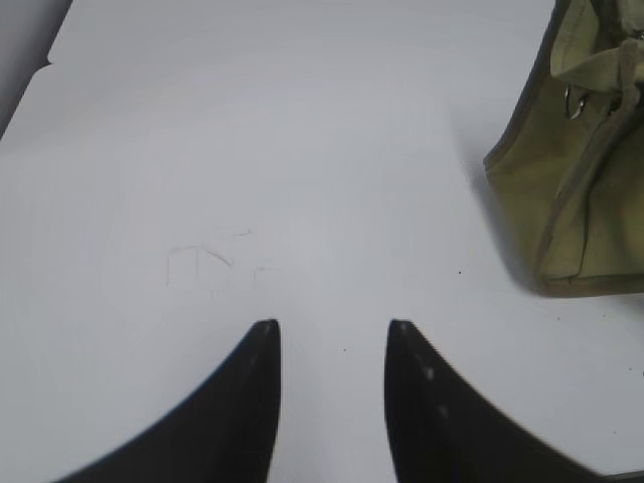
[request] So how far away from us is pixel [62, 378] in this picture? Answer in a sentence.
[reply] The z-distance from the camera to pixel [62, 378] is 37.7 cm.
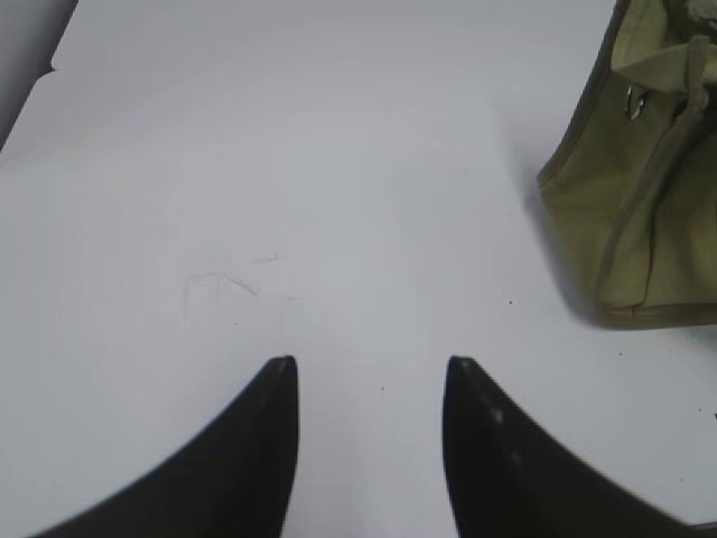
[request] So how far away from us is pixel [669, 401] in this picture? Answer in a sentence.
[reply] The z-distance from the camera to pixel [669, 401] is 36.8 cm.
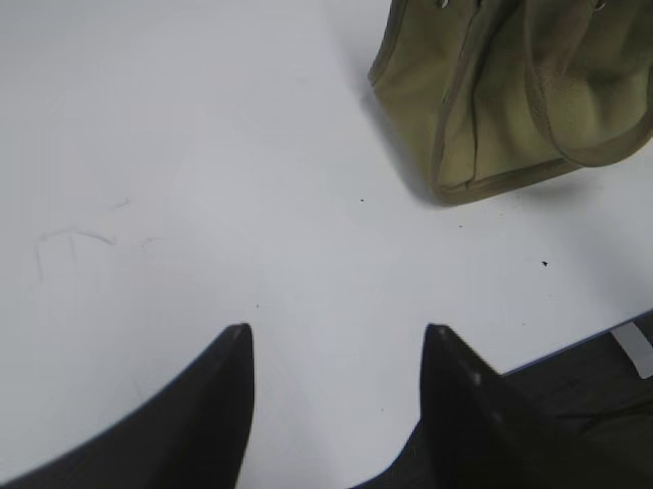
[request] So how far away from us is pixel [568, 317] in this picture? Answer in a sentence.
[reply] The z-distance from the camera to pixel [568, 317] is 35.8 cm.
